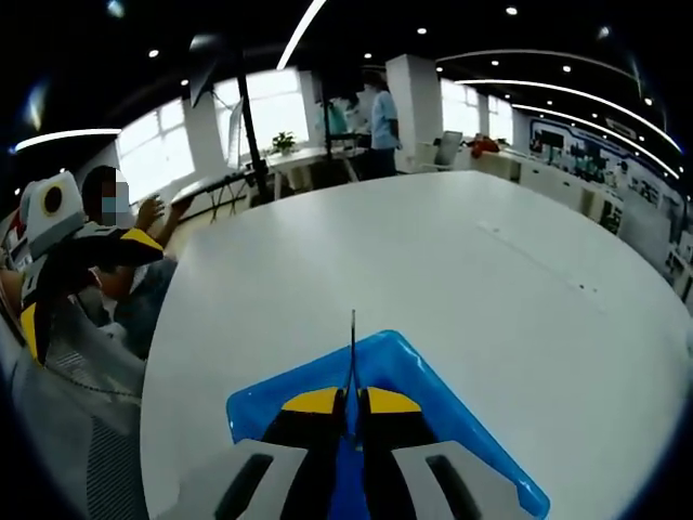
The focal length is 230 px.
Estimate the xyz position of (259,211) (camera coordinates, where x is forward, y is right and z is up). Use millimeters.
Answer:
(575, -246, 179)

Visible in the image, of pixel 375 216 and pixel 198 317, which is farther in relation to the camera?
pixel 375 216

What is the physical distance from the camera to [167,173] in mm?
2700

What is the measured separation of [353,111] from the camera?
1825 mm

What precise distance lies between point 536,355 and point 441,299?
0.127 meters

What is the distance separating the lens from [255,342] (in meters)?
0.214

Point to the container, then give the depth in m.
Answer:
(416, 373), 0.126 m

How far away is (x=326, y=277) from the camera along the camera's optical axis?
295mm

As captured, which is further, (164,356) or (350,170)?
(350,170)

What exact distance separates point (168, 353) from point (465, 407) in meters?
0.300

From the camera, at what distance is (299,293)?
27.5cm

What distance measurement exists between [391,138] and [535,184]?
153.1cm

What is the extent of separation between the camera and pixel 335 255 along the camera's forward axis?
33.8 cm

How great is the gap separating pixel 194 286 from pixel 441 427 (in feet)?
1.234

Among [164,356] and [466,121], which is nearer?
[164,356]

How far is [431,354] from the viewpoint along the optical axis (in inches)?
7.31

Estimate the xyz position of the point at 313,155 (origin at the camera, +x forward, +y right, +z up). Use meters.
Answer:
(1.799, -0.316, 1.075)

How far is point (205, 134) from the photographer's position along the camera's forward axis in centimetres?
272.1

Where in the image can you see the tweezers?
[353,349]
